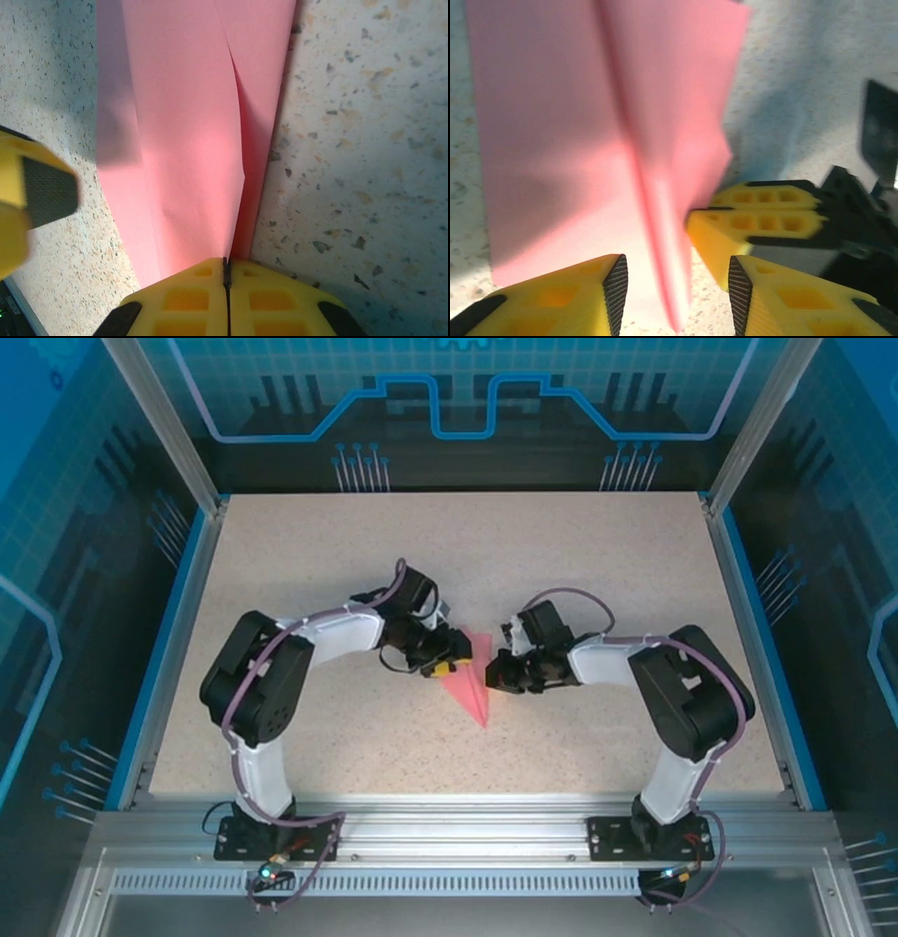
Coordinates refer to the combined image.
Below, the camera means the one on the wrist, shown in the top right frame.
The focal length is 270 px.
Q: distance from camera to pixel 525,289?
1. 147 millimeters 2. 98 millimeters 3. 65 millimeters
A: 3.
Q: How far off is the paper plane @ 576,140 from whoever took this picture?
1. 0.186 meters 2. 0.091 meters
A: 2.
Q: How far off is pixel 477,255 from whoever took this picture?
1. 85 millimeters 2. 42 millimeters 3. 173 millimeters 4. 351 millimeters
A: 1.
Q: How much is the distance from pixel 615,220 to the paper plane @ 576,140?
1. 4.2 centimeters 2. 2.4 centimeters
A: 1.
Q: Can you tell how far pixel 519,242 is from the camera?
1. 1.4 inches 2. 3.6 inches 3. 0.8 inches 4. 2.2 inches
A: 2.
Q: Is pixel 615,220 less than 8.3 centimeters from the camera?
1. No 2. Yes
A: 1.
